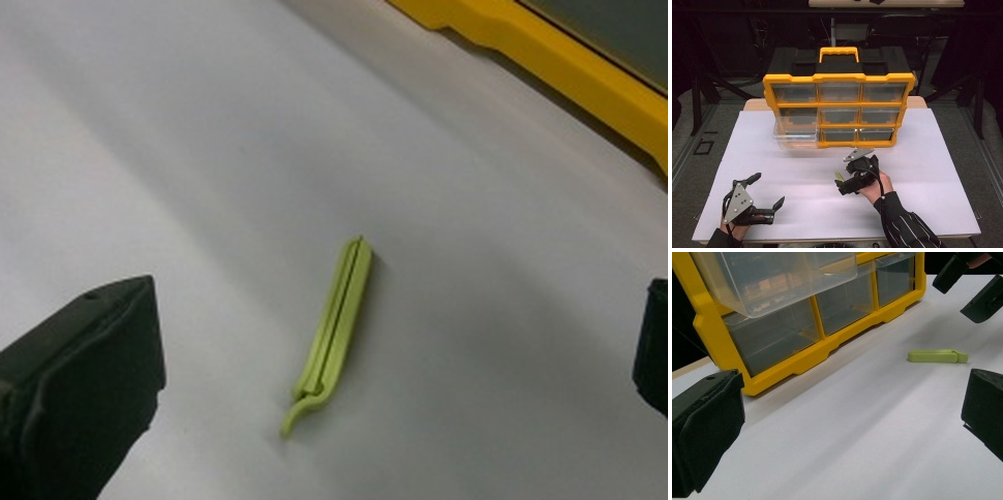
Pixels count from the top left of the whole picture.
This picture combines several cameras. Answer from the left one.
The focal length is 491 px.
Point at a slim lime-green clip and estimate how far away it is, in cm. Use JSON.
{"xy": [331, 330], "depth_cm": 15.0}
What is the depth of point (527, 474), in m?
0.146
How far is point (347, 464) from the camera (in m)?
0.145
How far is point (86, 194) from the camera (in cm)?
18.0
